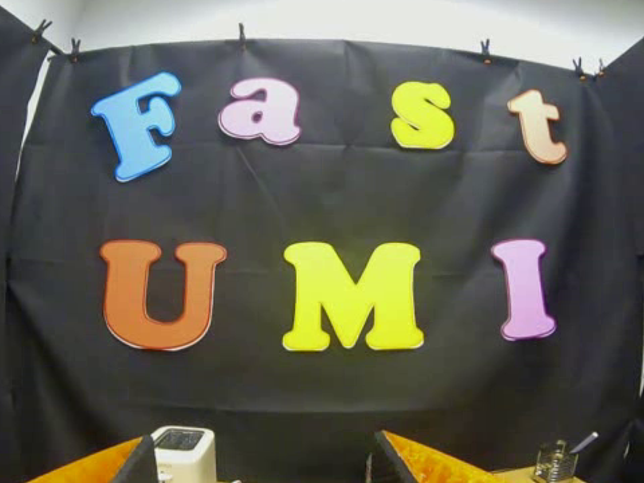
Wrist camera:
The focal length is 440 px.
the spot at pixel x=295, y=91 depth (from camera): 1191 millimetres.
depth reading for the spot at pixel x=228, y=169: 1099 millimetres.
which nearer the spot at pixel x=74, y=10 vs the spot at pixel x=600, y=403: The spot at pixel x=600, y=403.
which farther the spot at pixel x=387, y=219 vs the spot at pixel x=337, y=454: The spot at pixel x=387, y=219.
sensor-to-spot at pixel x=322, y=400 distance: 953 millimetres.
